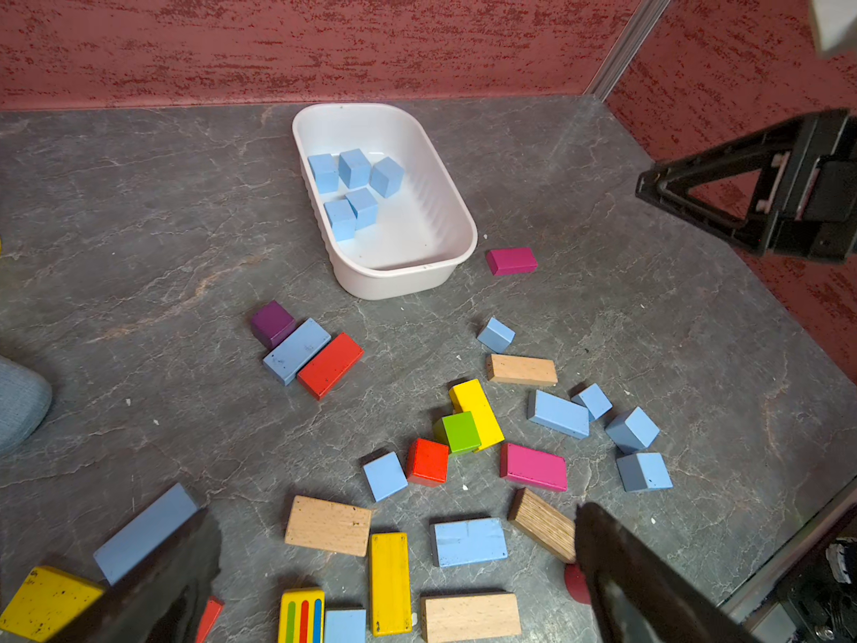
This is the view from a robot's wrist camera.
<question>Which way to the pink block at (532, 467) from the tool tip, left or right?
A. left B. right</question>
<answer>B</answer>
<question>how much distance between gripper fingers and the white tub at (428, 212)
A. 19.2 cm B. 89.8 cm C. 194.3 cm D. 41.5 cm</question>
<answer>D</answer>
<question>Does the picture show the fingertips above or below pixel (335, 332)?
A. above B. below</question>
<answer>B</answer>
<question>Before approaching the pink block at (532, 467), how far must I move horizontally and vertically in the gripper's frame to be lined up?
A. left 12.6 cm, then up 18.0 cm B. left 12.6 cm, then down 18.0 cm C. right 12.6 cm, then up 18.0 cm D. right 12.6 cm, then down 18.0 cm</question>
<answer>D</answer>
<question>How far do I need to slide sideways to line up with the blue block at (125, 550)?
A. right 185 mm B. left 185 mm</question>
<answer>B</answer>
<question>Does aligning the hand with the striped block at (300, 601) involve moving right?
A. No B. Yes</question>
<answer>A</answer>
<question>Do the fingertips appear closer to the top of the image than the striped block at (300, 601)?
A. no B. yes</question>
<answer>B</answer>
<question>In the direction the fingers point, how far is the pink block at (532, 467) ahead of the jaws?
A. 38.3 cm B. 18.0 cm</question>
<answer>B</answer>
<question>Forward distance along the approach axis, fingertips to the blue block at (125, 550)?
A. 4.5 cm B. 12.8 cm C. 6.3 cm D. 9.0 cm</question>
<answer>D</answer>
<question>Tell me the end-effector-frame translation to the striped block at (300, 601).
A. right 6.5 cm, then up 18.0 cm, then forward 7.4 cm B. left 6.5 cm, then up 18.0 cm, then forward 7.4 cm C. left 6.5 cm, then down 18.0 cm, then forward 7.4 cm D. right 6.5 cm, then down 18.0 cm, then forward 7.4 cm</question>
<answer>C</answer>
